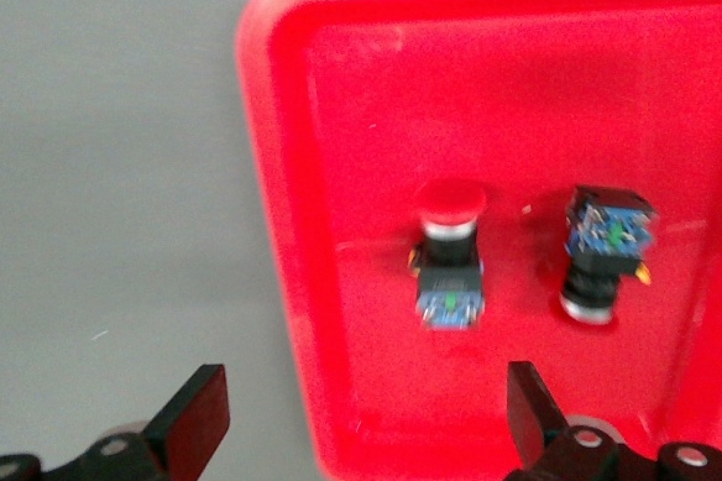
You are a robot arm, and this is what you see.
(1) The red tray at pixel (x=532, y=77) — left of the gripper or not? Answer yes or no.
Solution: no
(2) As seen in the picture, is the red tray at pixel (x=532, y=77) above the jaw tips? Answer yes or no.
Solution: yes
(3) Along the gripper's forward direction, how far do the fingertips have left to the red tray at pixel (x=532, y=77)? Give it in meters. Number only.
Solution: 0.08
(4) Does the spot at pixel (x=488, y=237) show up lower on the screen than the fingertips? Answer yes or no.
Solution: no
